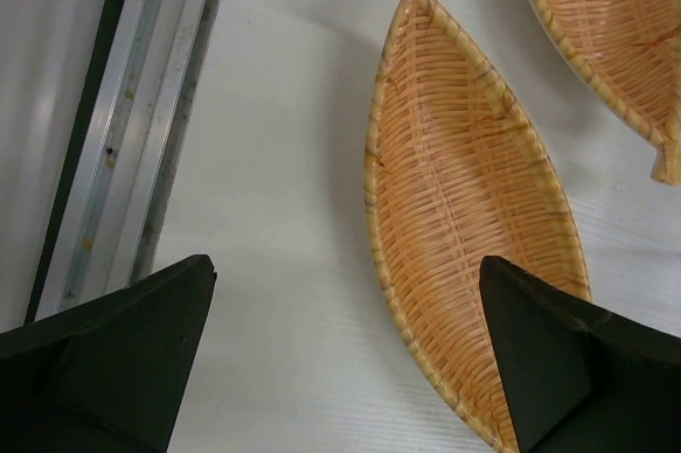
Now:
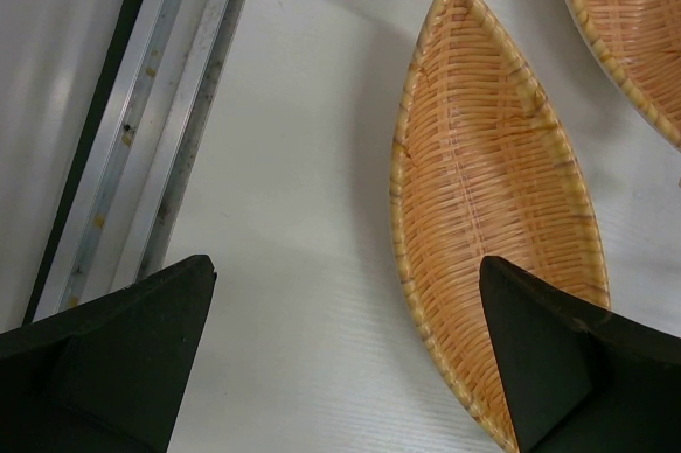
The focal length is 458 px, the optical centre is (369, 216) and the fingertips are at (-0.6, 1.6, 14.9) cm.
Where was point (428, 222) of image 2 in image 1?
[406, 227]
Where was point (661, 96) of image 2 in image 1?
[632, 89]
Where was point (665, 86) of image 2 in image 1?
[635, 79]
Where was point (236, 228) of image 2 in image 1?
[219, 243]
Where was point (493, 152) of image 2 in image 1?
[467, 154]
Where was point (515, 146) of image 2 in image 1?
[489, 147]
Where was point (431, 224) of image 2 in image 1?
[410, 229]
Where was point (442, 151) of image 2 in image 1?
[417, 156]
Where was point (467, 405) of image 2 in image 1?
[453, 405]
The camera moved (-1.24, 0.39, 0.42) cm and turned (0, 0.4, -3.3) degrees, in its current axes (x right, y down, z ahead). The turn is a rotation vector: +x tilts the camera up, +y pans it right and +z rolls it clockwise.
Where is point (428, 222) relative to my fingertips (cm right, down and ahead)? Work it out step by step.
In image 1: (406, 227)
Lens distortion: small
Corrected for the turn = (406, 227) rotated by (0, -0.4, 3.3) degrees = (402, 229)
Disparity in x = 402 − 428 = -26 px
Pixels from centre = 402 − 369 = 33 px
Depth = (focal length × move right − pixels from centre × move ahead) ÷ disparity = (458 × (-1.24) − 33 × 0.42) ÷ (-26) = (-567.92 − 13.86) ÷ (-26) = -581.78 ÷ (-26) = 22.4 cm
Right of the camera = (x − centre x) × depth ÷ focal length = (428 − 369) × 22.4 ÷ 458 = 2.9 cm
Down from the camera = (y − centre y) × depth ÷ focal length = (222 − 216) × 22.4 ÷ 458 = 0.3 cm
Offset = (right, down, depth) − fingertips = (2.9, 0.3, 22.4) − (-0.6, 1.6, 14.9) = (3.5, -1.3, 7.5) cm
Would the fingertips close on that exact spot? no
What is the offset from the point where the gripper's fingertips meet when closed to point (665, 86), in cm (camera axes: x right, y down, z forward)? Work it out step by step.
In image 1: (635, 79)
Lens distortion: small
Corrected for the turn = (635, 79) rotated by (0, -0.4, 3.3) degrees = (638, 95)
Disparity in x = 638 − 665 = -27 px
Pixels from centre = 638 − 369 = 269 px
Depth = (focal length × move right − pixels from centre × move ahead) ÷ disparity = (458 × (-1.24) − 269 × 0.42) ÷ (-27) = (-567.92 − 112.98) ÷ (-27) = -680.9 ÷ (-27) = 25.2 cm
Right of the camera ≈ 16.5 cm
Down from the camera ≈ -7.2 cm
Offset = (right, down, depth) − fingertips = (16.5, -7.2, 25.2) − (-0.6, 1.6, 14.9) = (17.1, -8.8, 10.3) cm
Would the fingertips close on that exact spot? no
